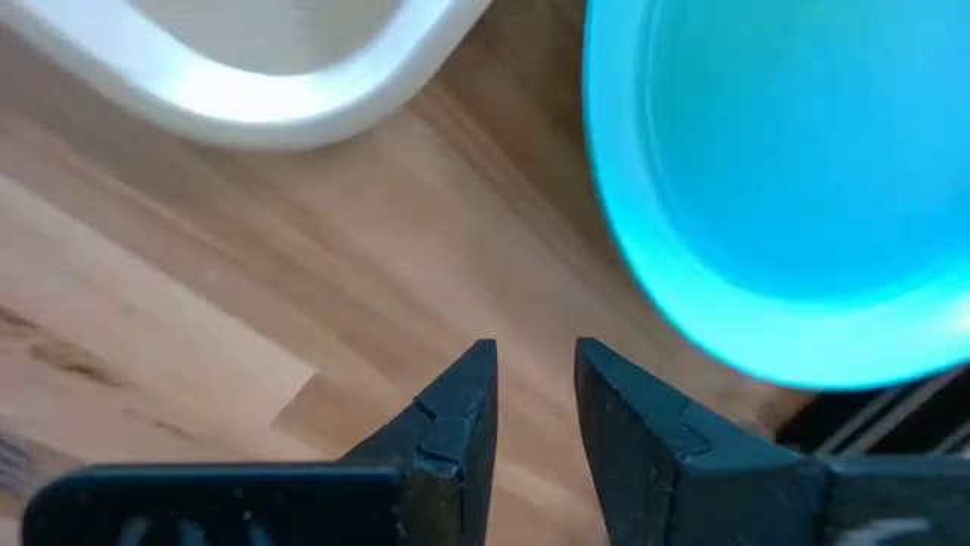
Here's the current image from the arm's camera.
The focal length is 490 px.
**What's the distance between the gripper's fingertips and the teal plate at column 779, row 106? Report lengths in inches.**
6.0 inches

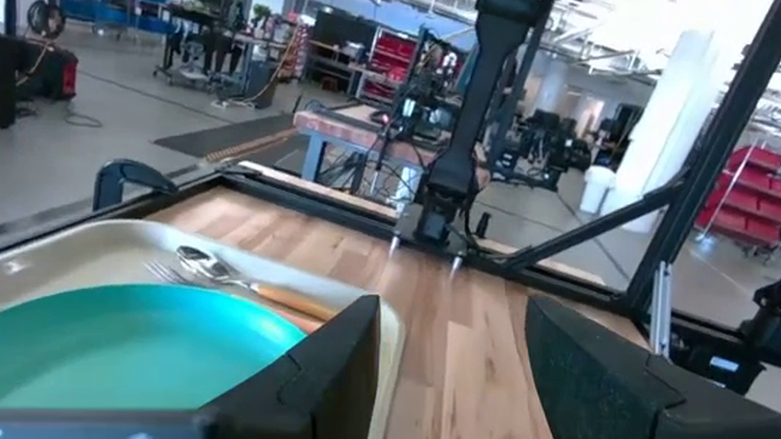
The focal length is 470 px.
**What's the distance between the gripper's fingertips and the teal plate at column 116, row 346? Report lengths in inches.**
13.9 inches

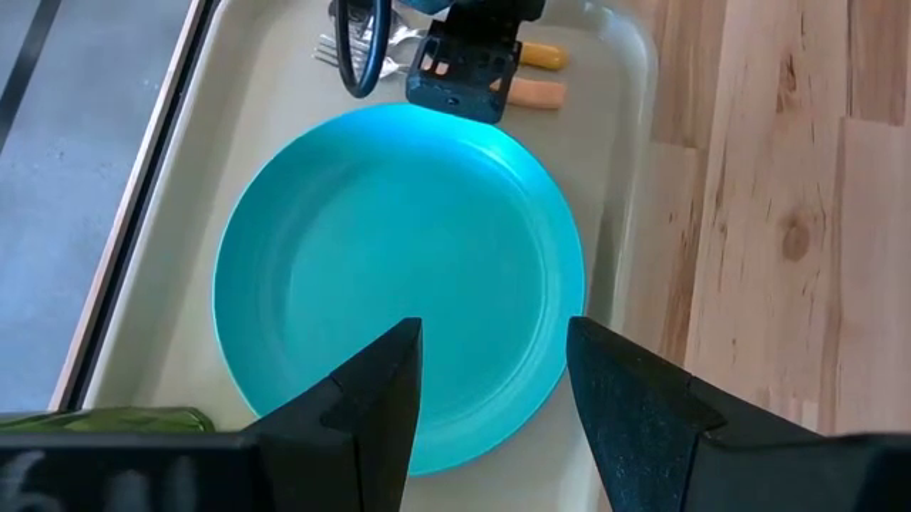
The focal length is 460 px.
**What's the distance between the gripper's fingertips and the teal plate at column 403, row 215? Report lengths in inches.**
9.7 inches

